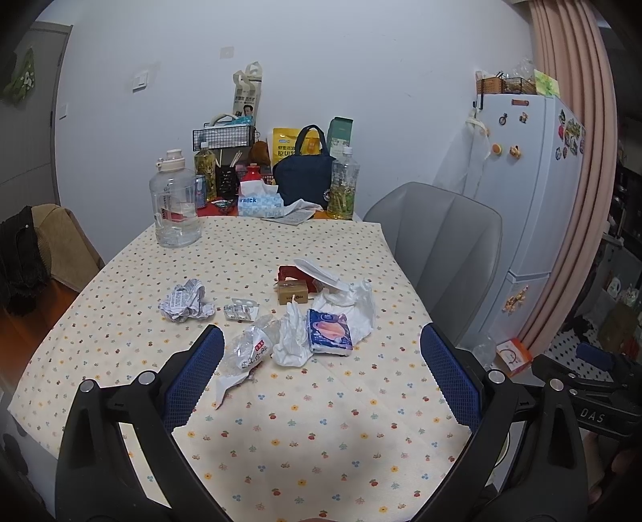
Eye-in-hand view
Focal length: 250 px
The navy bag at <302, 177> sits 79.2 centimeters from the camera.
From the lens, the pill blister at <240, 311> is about 32.8 centimeters away.
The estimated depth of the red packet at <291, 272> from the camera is 39.9 centimeters.
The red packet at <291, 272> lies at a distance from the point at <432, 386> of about 27.5 centimeters.
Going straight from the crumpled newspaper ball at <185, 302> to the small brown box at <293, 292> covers 16.5 centimeters.
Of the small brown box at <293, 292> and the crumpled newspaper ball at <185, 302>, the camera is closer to the crumpled newspaper ball.
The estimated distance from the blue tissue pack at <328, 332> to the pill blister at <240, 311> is 12.6 centimeters.
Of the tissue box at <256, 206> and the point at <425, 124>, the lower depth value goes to the tissue box at <256, 206>.
